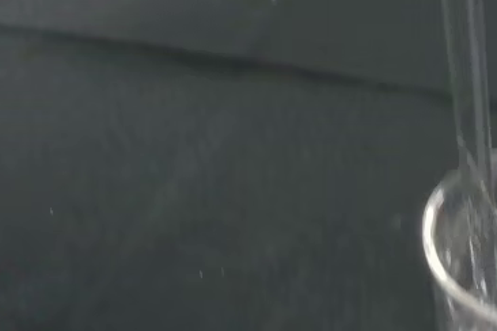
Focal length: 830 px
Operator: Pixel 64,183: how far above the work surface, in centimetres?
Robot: 0.0 centimetres
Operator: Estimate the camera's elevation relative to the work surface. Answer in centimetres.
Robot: 29.8 centimetres
